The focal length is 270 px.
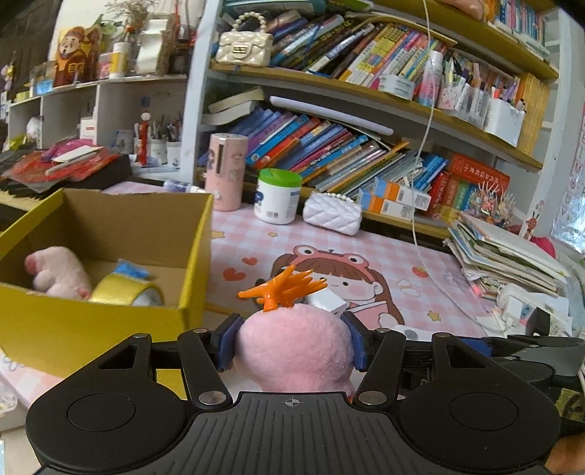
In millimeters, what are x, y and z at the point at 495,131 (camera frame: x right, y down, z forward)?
(482, -289, 474)

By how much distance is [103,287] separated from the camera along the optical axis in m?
0.198

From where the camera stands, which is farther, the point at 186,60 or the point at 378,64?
the point at 186,60

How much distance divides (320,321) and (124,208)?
0.326 m

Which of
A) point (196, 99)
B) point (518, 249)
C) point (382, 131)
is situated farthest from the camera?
point (382, 131)

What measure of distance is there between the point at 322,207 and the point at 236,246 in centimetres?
20.7

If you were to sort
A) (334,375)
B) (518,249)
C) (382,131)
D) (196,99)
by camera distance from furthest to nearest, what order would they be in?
(382,131)
(196,99)
(518,249)
(334,375)

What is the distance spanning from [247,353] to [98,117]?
960mm

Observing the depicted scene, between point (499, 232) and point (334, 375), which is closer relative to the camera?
point (334, 375)

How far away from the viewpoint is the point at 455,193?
70.8 cm

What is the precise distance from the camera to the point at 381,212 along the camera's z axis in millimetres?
654

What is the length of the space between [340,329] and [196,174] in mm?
651

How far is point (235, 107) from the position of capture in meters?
0.596

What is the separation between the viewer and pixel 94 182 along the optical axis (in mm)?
547

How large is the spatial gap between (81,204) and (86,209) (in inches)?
0.41

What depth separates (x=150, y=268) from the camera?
362mm

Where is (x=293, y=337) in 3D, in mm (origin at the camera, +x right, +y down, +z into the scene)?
(0, 35, 107)

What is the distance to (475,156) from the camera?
74.8 cm

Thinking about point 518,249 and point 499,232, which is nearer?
point 518,249

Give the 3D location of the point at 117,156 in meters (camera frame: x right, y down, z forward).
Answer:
(-0.502, -0.272, 0.624)

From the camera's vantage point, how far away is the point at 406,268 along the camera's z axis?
52.3 cm

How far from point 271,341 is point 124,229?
326mm

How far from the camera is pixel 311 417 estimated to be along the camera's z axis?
0.053 metres
